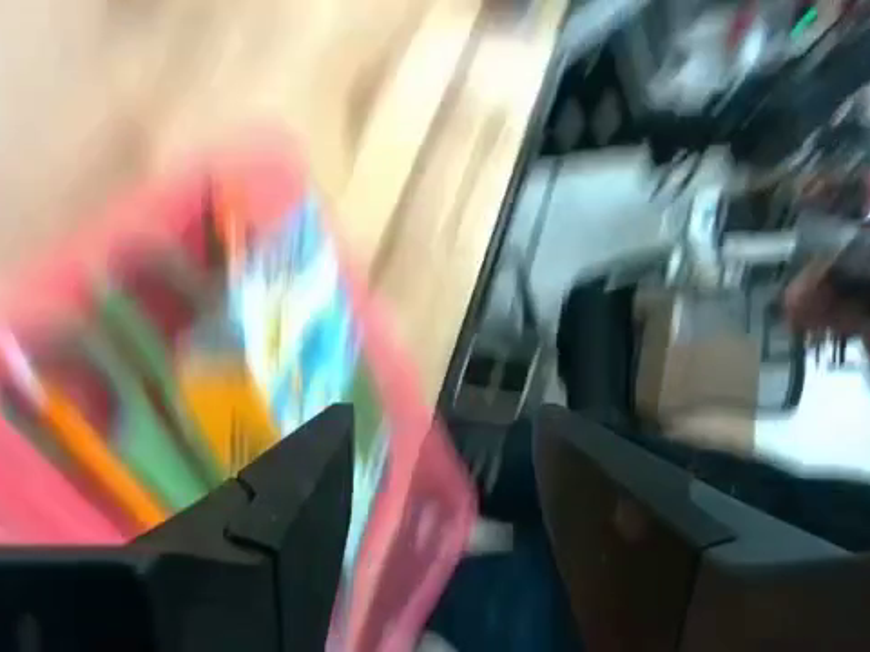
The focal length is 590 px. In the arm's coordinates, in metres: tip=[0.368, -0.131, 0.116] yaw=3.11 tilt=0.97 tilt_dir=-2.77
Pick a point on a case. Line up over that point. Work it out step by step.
Case: pixel (33, 451)
Where the gripper would land: (100, 386)
Gap right in the picture: about -0.020 m
Gap up in the picture: about -0.019 m
Picture right, in the arm's axes = (cos(yaw), sin(yaw)) = (cos(3.11), sin(3.11)) = (-1.000, 0.032)
Picture up, in the arm's axes = (-sin(yaw), cos(yaw)) = (-0.032, -1.000)
Move = gap right * picture right + gap up * picture up = -0.020 * (-1.000, 0.032) + (-0.019) * (-0.032, -1.000) = (0.021, 0.018) m
Target = tip + move = (0.368, -0.131) + (0.021, 0.018) = (0.389, -0.113) m
Distance to move = sqrt(0.021^2 + 0.018^2) = 0.028 m
Lined up already (within 0.02 m)? 0.028 >= 0.02, so no
